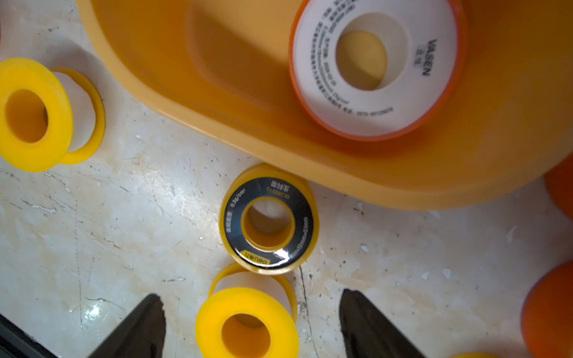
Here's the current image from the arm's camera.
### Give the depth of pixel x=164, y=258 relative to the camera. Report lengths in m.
Roughly 0.158 meters from the viewpoint.

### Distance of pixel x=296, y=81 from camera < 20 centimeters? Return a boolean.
True

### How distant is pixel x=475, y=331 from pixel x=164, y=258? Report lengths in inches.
Roughly 7.6 inches.

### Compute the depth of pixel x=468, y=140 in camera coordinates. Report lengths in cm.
It's about 10.6 centimeters away.

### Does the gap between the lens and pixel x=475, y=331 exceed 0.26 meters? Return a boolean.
False

